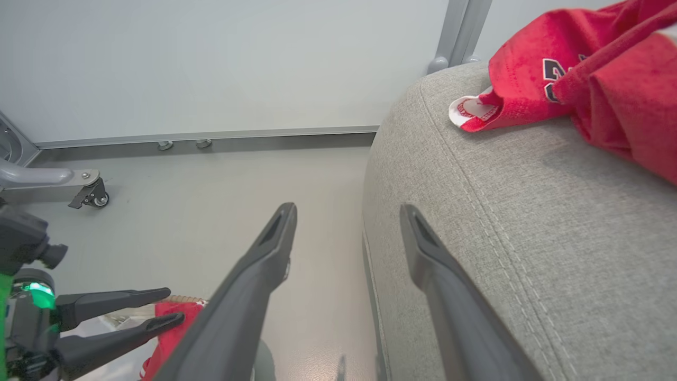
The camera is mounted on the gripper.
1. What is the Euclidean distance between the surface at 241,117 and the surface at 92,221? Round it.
About 39 cm.
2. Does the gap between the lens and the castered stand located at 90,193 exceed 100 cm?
no
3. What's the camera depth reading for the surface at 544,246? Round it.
Depth: 13 cm.
